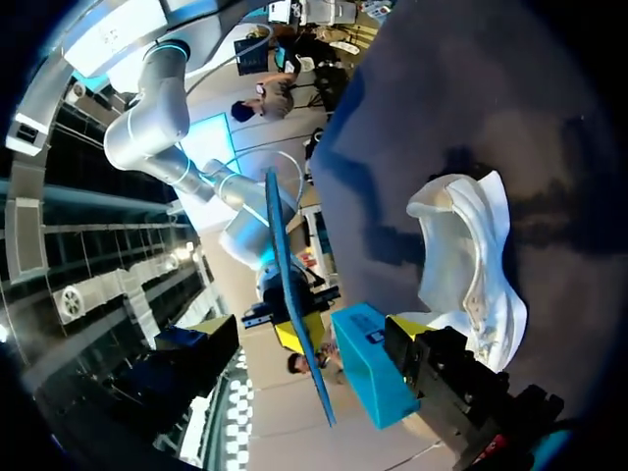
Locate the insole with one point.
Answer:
(292, 295)

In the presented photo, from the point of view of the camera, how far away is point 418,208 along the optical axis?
18.2cm

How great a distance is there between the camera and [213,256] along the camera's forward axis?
2.25 meters

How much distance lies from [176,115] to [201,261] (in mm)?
7793

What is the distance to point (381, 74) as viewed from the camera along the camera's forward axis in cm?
27.8

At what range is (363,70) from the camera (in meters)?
0.32

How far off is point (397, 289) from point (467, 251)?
0.985 ft

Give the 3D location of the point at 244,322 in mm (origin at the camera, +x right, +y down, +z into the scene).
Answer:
(-88, 107, 246)

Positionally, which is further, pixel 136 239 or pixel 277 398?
pixel 136 239

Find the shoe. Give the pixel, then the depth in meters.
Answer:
(471, 255), 0.199 meters

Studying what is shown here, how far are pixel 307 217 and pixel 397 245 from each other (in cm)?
137.2

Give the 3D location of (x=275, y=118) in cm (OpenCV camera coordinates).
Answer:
(-33.5, -110.6, 162.7)

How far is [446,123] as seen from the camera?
206mm

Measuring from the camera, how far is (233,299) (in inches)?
95.47

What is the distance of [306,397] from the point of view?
1798mm

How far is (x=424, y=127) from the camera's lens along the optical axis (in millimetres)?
251

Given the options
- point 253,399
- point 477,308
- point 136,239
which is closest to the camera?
point 477,308

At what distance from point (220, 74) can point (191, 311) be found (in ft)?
21.56

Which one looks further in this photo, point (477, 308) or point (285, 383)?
point (285, 383)
